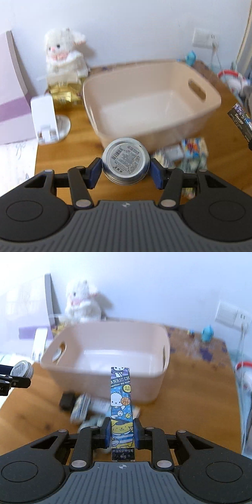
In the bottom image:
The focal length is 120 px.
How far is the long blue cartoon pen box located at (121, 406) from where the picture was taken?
Approx. 4.8 inches.
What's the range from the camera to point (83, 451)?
Approx. 2.3 inches.
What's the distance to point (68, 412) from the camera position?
Approx. 10.9 inches.
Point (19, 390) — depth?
Approx. 12.3 inches.
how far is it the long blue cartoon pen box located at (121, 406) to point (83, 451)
Approx. 2.7 inches.
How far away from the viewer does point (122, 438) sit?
Approx. 4.1 inches.
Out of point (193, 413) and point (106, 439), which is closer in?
Point (106, 439).
